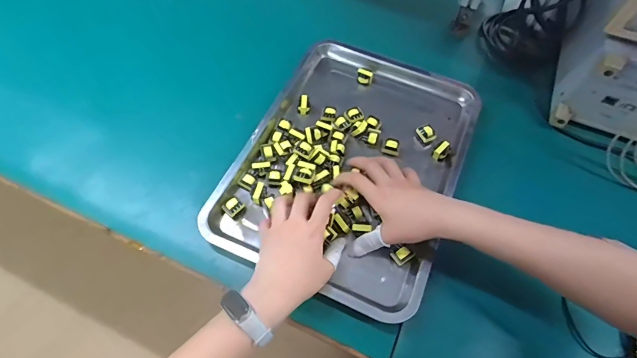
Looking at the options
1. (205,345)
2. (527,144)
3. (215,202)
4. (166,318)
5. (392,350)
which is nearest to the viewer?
(205,345)

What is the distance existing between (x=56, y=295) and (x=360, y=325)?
1111 mm

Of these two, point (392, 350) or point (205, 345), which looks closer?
point (205, 345)

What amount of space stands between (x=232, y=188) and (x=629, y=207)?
0.56 metres

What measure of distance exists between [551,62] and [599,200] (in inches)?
9.29

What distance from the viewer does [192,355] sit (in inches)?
13.38

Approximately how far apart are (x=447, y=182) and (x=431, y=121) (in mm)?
122

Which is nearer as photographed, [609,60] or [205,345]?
[205,345]

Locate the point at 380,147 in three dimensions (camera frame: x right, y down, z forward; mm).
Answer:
(92, -47, 551)

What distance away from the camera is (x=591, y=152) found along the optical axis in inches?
21.56

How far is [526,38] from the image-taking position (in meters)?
0.64

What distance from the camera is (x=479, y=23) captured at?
2.206ft

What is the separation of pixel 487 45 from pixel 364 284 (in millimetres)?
475

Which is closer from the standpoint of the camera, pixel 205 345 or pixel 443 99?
pixel 205 345

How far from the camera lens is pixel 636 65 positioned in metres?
0.46

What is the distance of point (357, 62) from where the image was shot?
621 millimetres

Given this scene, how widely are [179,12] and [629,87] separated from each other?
33.53 inches

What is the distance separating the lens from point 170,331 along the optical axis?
1.01 meters

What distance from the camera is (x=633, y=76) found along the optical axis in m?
0.47

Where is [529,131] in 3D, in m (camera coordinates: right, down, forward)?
(0.324, -0.074, 0.572)

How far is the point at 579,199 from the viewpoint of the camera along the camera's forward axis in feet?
1.82

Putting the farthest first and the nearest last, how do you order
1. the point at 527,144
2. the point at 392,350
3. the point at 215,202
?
the point at 527,144 → the point at 215,202 → the point at 392,350

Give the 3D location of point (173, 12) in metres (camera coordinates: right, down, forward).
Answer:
(-0.330, -0.380, 0.850)
